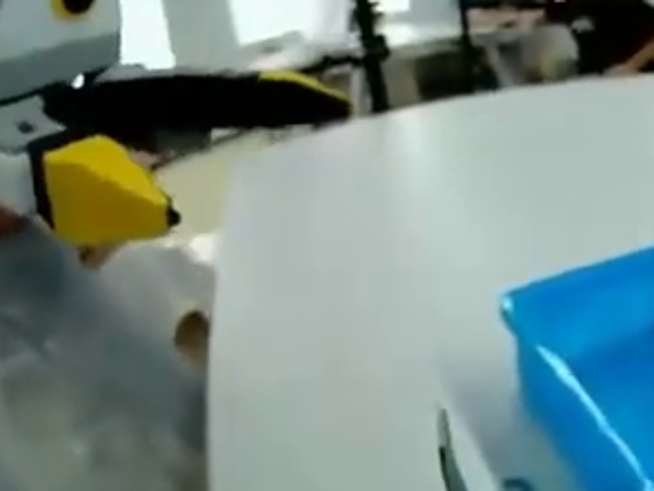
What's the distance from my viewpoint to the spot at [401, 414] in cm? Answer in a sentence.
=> Its depth is about 21.6 centimeters.
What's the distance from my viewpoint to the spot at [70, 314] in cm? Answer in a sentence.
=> Its depth is about 23.3 centimeters.
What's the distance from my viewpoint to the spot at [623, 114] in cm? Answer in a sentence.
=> Its depth is about 53.6 centimeters.
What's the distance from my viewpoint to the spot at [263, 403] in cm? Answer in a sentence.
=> Its depth is about 25.1 centimeters.
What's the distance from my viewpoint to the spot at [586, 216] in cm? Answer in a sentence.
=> Its depth is about 32.8 centimeters.
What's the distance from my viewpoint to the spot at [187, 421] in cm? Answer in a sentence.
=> Its depth is about 25.7 centimeters.
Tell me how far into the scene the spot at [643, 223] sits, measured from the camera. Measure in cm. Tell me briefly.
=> Estimated at 29.9 centimeters.
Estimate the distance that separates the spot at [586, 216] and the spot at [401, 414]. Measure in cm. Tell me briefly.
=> Around 22.7 centimeters.
